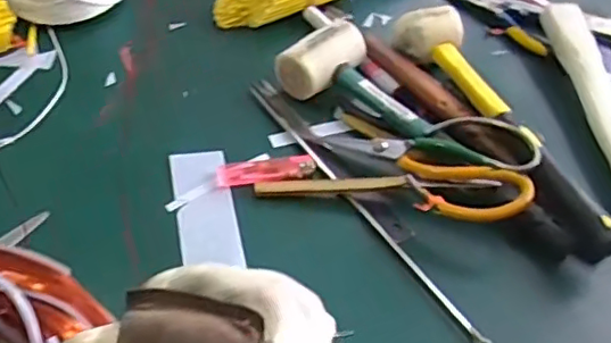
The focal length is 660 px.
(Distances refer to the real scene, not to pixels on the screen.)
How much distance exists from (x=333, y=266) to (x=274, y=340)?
25.4cm

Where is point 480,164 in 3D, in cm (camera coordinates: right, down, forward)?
(13.3, -0.6, 51.7)

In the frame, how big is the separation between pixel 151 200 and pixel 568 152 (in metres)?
0.357

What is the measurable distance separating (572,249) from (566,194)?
40 millimetres

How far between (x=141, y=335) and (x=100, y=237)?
304mm

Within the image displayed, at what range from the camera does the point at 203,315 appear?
21.5cm

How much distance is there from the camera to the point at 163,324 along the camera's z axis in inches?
8.20

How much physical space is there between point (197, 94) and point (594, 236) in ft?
1.132

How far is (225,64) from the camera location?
0.635m

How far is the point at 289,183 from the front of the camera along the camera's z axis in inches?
20.71

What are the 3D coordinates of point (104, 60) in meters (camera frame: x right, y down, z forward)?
(-0.193, -0.106, 0.621)

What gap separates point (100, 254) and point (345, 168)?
205mm

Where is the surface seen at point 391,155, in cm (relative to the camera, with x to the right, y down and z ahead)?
(6.8, -1.3, 53.5)

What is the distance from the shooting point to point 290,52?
1.909 ft

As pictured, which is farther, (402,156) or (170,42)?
(170,42)

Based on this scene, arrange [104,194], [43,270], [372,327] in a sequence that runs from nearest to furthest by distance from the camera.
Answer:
[43,270]
[372,327]
[104,194]

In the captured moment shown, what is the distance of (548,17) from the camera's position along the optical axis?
0.674 meters

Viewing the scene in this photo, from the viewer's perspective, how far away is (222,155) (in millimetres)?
552

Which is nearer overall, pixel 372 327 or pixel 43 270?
pixel 43 270

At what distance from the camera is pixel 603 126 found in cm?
58.3

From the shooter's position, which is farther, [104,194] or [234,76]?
[234,76]

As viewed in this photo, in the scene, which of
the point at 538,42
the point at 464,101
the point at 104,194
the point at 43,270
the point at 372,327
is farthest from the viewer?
the point at 538,42

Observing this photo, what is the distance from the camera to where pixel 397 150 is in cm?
53.5
